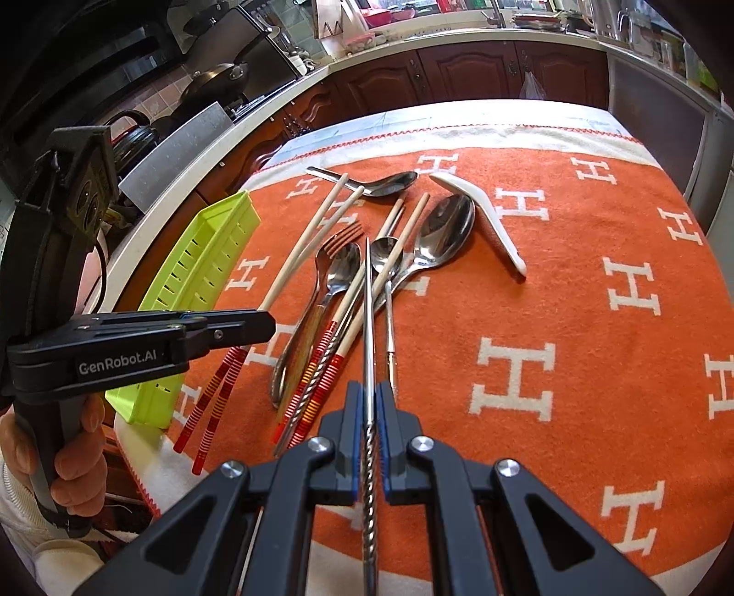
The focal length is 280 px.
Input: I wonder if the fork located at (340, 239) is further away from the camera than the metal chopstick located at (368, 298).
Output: yep
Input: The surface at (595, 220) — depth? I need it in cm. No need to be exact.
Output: 16 centimetres
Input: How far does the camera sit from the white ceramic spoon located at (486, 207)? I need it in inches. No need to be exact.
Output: 7 inches
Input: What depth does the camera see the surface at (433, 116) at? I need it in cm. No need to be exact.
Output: 35 centimetres
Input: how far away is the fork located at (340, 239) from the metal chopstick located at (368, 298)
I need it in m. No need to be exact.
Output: 0.10 metres
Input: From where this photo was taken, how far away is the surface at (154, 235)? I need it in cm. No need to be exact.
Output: 37 centimetres
